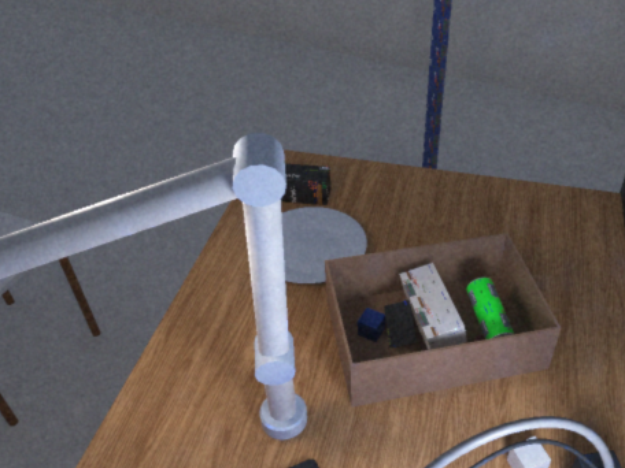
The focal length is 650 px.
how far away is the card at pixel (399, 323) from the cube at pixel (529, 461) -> approximately 1.2 feet
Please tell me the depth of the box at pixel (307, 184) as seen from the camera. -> approximately 5.1 feet
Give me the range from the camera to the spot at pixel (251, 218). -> approximately 2.7 feet
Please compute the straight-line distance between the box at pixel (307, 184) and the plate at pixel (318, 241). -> approximately 0.5 feet
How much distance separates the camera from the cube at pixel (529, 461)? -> approximately 3.3 feet
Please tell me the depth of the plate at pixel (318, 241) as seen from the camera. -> approximately 4.9 feet
